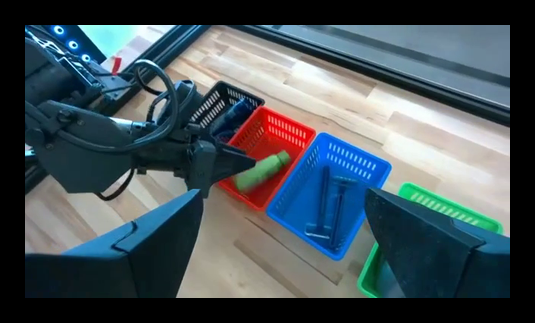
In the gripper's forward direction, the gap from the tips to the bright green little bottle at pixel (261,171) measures 25.1 centimeters.
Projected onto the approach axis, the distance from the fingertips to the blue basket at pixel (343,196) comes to 24.3 centimeters.
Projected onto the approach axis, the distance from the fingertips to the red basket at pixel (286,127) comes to 31.5 centimeters.
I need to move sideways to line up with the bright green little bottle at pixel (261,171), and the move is 2.0 centimeters left.
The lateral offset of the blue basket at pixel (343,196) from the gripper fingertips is 10.7 centimeters right.
